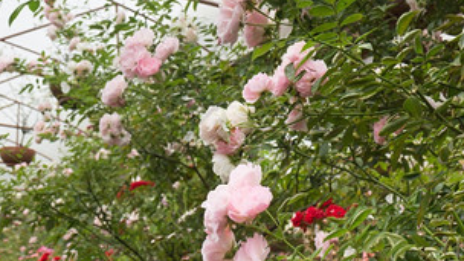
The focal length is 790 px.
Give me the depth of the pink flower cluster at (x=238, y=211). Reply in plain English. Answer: About 96.6 cm.
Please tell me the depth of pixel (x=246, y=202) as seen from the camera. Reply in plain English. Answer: Looks like 96.9 cm.
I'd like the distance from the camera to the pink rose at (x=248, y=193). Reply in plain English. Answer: I'd estimate 97.6 cm.
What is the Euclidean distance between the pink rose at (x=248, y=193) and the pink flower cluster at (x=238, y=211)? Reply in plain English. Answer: Roughly 2.7 cm in a straight line.
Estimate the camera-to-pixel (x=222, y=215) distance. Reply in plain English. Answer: Somewhere near 98.1 cm.
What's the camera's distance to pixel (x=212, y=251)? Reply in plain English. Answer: Close to 102.2 cm.
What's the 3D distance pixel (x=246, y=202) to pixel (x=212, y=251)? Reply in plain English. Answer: About 9.5 cm.
